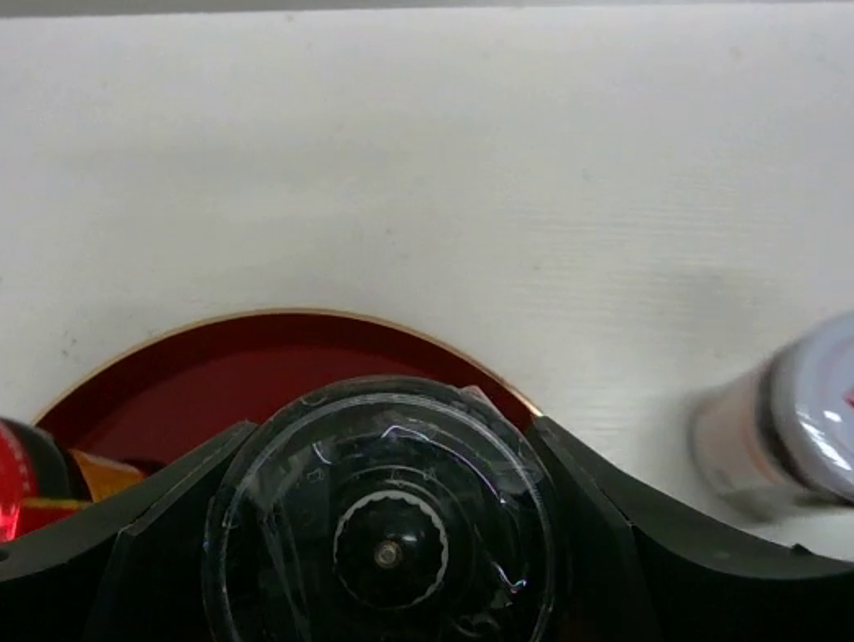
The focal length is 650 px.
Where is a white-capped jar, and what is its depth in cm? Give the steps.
Pixel: (831, 423)
Endpoints: (809, 332), (821, 497)
Apparent size = sqrt((821 - 809)**2 + (497 - 332)**2) = 165 px
Physical size ~ 5.3 cm
Distance = focal length * physical size / apparent size = 650 * 5.3 / 165 = 20.9 cm
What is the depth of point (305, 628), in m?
0.10
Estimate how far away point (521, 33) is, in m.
0.36
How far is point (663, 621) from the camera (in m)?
0.07
